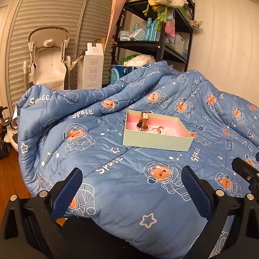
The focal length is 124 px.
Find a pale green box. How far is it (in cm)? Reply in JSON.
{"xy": [157, 140], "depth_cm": 33.0}
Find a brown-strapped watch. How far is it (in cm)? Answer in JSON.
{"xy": [143, 122], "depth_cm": 40.4}
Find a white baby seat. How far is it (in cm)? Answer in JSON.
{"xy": [49, 58], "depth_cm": 94.6}
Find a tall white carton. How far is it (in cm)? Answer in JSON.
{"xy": [93, 68], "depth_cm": 60.9}
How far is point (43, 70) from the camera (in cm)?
94.4
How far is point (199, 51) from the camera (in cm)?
112.2
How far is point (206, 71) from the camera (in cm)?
117.6
